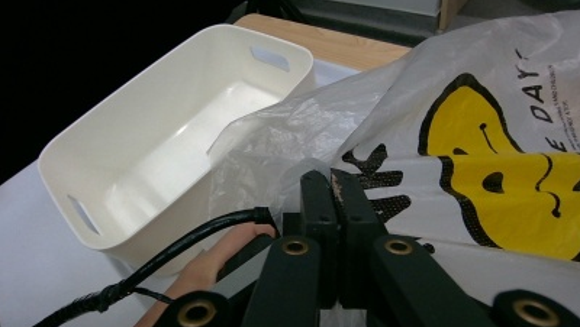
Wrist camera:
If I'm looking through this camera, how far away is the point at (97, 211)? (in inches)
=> 14.3 inches or so.
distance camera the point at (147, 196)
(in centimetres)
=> I'd say 39.1 centimetres.
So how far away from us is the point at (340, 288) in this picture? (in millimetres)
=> Close to 76 millimetres.
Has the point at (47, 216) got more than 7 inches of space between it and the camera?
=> Yes
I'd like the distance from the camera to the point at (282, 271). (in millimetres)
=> 61 millimetres.
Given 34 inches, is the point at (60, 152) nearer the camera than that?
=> Yes
